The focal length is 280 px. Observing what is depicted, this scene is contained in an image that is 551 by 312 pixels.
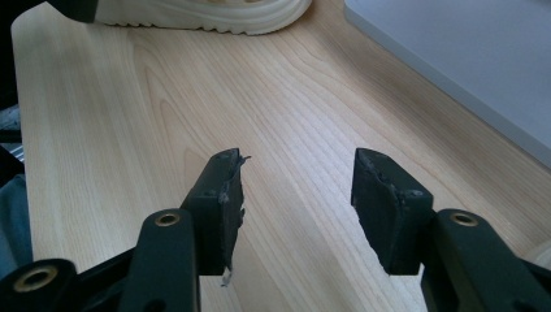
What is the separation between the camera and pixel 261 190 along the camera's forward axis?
18.7 centimetres

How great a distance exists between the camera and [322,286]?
6.10 inches

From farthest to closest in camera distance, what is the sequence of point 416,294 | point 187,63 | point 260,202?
point 187,63 → point 260,202 → point 416,294

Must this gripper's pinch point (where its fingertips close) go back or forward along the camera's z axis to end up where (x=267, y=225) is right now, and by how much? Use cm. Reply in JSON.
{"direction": "forward", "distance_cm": 6.4}

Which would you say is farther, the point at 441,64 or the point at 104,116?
the point at 104,116

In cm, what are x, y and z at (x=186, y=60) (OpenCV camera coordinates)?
(-8.1, -8.8, 25.9)

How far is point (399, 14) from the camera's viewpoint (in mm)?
230

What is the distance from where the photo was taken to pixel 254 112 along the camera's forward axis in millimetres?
218

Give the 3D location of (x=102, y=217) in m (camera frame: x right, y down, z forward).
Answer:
(-0.123, 0.044, 0.199)

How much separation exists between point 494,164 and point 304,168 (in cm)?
11.5

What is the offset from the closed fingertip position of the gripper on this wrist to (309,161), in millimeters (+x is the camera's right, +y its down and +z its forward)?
(15, -2, 78)

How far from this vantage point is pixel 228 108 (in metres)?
0.224

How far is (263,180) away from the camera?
0.191m

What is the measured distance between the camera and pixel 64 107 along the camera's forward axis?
0.260 metres

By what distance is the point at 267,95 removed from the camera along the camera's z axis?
0.224 metres

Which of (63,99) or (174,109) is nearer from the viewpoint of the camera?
(174,109)

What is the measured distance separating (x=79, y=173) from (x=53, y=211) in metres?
0.032

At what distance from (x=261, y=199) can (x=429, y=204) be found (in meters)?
0.124

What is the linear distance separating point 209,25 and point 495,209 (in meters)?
0.265

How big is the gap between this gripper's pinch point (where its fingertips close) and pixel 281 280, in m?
0.080

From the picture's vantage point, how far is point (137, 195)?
0.664ft

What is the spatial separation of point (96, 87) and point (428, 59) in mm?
285

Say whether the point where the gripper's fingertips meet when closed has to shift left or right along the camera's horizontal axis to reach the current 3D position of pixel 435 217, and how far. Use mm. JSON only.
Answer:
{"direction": "right", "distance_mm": 31}

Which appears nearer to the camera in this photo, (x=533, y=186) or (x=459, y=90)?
(x=533, y=186)

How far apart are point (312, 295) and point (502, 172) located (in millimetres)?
133

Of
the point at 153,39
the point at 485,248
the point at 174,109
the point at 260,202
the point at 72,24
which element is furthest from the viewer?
the point at 72,24

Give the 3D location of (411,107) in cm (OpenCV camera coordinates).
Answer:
(9.5, -3.4, 19.7)
